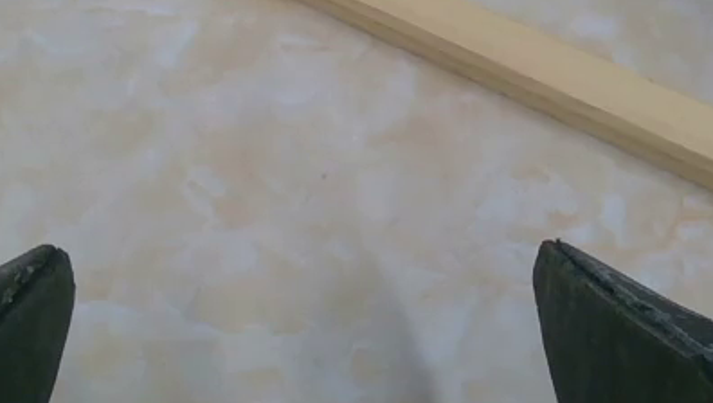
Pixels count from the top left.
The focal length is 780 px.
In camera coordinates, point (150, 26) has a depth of 11 in.
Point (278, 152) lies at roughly 10 in from the camera.
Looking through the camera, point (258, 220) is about 10 in away.
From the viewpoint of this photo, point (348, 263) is 9 in away.
